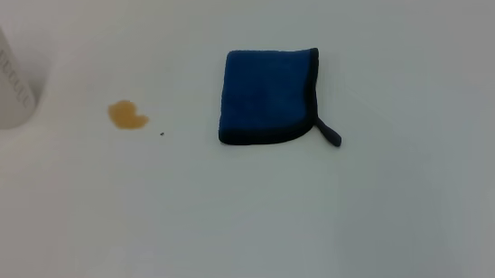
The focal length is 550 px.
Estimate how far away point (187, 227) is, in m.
0.539
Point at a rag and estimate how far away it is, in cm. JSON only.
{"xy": [269, 95], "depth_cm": 60.2}
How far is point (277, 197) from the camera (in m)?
0.550
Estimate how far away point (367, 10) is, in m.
0.680
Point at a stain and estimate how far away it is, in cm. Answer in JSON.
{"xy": [126, 115], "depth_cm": 61.8}
